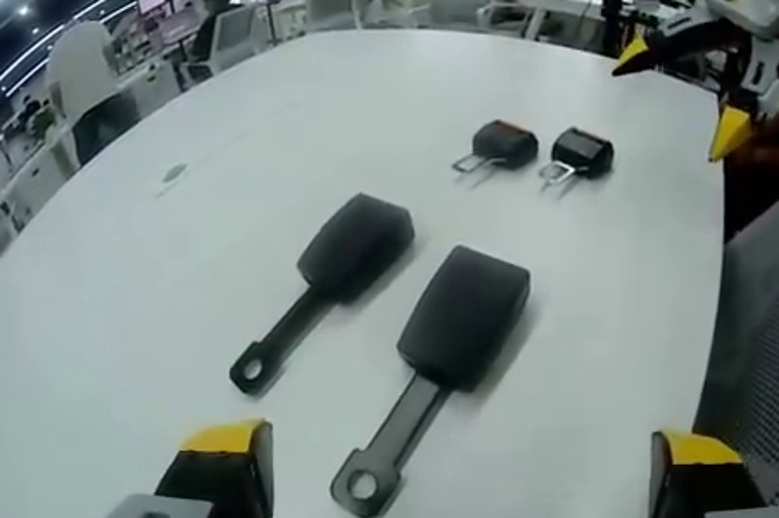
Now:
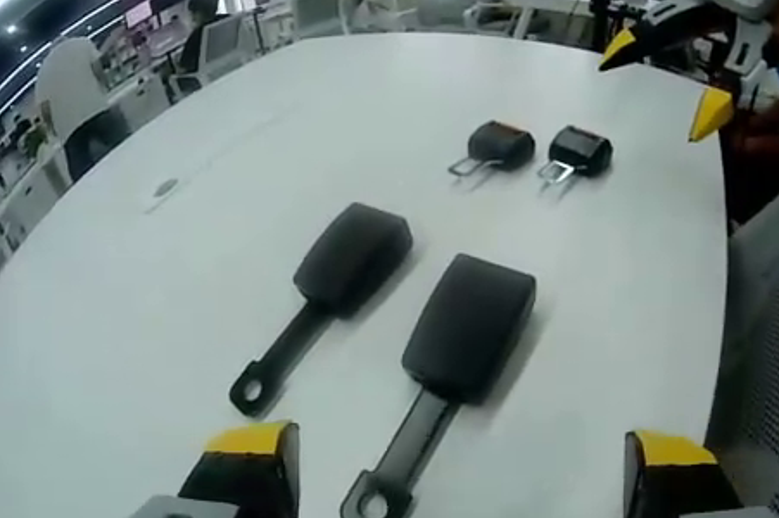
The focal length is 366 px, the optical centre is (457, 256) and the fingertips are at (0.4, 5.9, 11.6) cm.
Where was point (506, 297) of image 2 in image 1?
[501, 289]
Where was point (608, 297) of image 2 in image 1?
[602, 294]
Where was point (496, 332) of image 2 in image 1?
[489, 322]
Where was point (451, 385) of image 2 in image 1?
[444, 372]
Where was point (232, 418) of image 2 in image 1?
[231, 396]
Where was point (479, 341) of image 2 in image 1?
[472, 329]
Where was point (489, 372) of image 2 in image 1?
[481, 360]
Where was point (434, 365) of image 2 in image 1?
[428, 351]
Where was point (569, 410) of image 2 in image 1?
[561, 400]
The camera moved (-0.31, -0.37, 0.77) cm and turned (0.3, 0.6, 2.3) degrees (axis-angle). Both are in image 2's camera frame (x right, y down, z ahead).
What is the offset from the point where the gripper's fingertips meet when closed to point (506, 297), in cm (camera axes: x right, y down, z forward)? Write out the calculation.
Same point in image 1: (501, 289)
Lens distortion: small
With the camera's turn undone = (501, 289) rotated by (-0.3, -0.6, -2.3) degrees = (498, 289)
Shift in x = 498 - 506 = -8 px, too small to triangulate
Depth by eye ≈ 18.4 cm
Right of the camera = (x - centre x) · depth / focal length = (506 - 457) · 18.4 / 366 = 2.5 cm
Down from the camera = (y - centre y) · depth / focal length = (297 - 256) · 18.4 / 366 = 2.1 cm
From the fingertips = (right, down, depth) - fingertips = (2.5, 2.1, 18.4) - (0.4, 5.9, 11.6) = (2.1, -3.8, 6.8) cm
Between the fingers? no
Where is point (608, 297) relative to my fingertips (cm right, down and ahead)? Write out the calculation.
Same point in image 1: (602, 294)
Lens distortion: small
With the camera's turn undone = (602, 294) rotated by (-0.3, -0.6, -2.3) degrees = (599, 290)
Shift in x = 599 - 608 = -9 px, too small to triangulate
Depth by eye ≈ 21.4 cm
Right of the camera ≈ 9.4 cm
Down from the camera ≈ 2.6 cm
From the fingertips = (right, down, depth) - fingertips = (9.4, 2.6, 21.4) - (0.4, 5.9, 11.6) = (9.0, -3.3, 9.8) cm
Between the fingers? no
